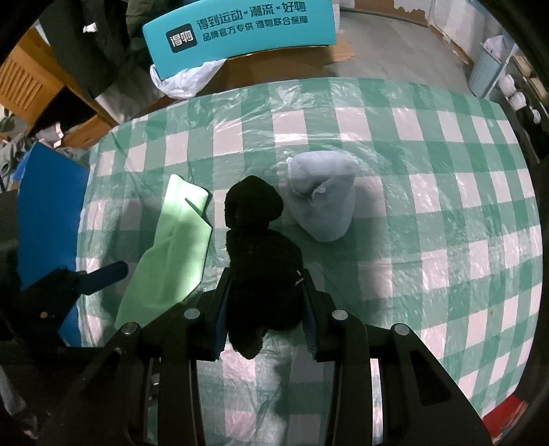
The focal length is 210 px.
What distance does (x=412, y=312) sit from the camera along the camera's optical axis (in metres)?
0.132

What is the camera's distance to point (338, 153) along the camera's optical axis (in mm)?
133

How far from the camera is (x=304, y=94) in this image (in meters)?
0.172

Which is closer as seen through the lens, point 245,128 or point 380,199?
point 380,199

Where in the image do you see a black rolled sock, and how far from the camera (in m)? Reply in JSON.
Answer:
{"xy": [257, 247], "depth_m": 0.101}

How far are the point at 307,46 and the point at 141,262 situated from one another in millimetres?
422

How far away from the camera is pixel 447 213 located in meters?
0.140

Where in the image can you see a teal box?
[240,34]

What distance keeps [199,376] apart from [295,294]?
0.143m

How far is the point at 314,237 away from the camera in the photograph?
0.153 metres

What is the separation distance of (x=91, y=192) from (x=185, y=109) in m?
0.164

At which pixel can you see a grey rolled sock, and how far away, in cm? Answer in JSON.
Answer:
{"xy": [323, 196], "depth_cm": 12.7}

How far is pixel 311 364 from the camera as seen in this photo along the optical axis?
14.0cm

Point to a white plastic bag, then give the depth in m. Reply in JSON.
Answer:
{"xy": [185, 79], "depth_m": 0.313}

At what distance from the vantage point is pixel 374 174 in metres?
0.161

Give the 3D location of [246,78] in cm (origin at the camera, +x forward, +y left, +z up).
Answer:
(36.6, 4.0, 29.7)

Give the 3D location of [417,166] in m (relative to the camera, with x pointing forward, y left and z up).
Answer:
(0.152, -0.139, 0.050)

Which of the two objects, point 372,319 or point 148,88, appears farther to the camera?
point 148,88

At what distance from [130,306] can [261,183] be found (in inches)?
6.81

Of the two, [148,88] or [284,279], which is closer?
[284,279]

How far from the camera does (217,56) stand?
290mm
